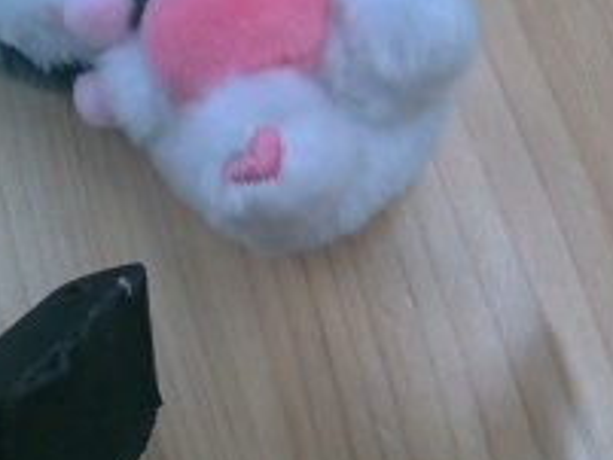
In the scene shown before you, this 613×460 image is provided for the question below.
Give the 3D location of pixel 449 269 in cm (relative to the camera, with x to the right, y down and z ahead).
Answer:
(3.0, 0.8, 13.4)

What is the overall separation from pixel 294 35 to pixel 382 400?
2.78 inches

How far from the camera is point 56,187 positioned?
0.142 meters

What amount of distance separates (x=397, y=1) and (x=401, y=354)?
0.068 m

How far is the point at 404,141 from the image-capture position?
109 mm

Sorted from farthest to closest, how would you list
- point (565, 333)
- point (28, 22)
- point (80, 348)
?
point (565, 333) > point (28, 22) > point (80, 348)

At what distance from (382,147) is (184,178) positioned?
3.2 centimetres

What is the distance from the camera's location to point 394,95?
0.101 m

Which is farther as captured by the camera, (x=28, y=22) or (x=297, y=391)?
(x=297, y=391)

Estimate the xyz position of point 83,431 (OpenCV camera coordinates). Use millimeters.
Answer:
(-25, 23, 75)

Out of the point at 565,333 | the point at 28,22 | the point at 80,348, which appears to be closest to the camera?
the point at 80,348

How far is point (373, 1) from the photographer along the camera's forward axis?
9.5 centimetres

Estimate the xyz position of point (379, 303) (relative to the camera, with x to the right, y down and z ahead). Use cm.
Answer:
(1.5, 1.5, 13.3)

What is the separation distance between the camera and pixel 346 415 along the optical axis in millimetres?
128

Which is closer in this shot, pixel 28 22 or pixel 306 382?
pixel 28 22

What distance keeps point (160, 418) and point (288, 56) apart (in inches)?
2.91

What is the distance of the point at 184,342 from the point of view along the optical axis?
0.133m

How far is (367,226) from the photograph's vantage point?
137mm

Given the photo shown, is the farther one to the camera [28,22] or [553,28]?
[553,28]

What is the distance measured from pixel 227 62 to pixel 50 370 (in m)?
0.051

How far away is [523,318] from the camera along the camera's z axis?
131mm

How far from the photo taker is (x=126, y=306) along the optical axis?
8.7 centimetres
